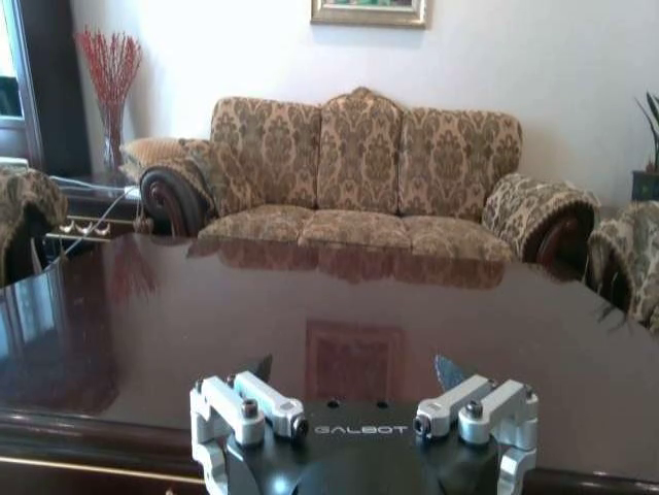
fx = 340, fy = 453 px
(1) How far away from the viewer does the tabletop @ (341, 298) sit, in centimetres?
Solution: 93.5 centimetres
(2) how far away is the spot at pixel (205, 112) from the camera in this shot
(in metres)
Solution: 2.550 metres
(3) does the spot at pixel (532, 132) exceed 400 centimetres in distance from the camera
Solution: No
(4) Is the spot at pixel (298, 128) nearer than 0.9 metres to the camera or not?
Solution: No
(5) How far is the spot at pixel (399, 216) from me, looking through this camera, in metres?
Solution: 2.185 metres
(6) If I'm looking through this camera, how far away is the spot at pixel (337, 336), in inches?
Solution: 29.6 inches
